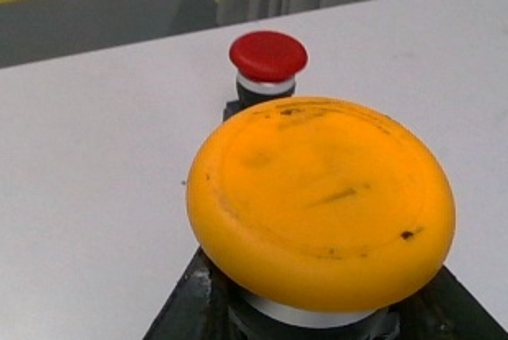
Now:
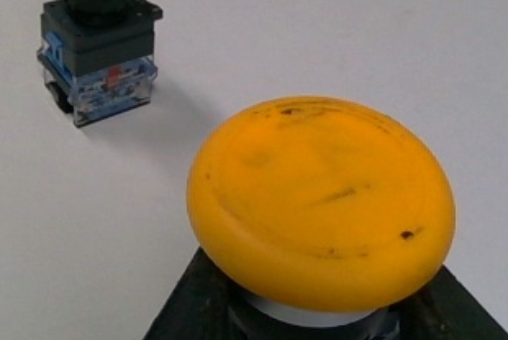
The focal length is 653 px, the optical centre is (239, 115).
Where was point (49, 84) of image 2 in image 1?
hidden
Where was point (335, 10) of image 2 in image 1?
[443, 109]
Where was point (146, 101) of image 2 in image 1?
hidden
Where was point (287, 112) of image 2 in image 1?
moved
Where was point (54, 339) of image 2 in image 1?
hidden
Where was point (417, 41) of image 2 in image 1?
out of view
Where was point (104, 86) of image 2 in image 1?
hidden
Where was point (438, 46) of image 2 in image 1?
out of view
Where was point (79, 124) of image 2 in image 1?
hidden
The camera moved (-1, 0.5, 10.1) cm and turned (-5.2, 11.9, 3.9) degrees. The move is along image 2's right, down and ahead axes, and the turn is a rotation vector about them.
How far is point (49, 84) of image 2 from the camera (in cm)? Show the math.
Same point in image 1: hidden, so can't triangulate
Estimated depth ≈ 25.5 cm
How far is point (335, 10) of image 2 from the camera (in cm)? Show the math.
Same point in image 1: (443, 109)
Lens distortion: small
With the camera's turn undone = (443, 109) rotated by (5.2, -11.9, -3.9) degrees = (299, 42)
Shift in x = 299 − 335 = -36 px
Pixels from centre = 299 − 239 = 60 px
Depth = (focal length × move right − pixels from centre × move ahead) ÷ shift = (653 × (-1) − 60 × 10.1) ÷ (-36) = (-653 − 606) ÷ (-36) = -1259 ÷ (-36) = 35.0 cm
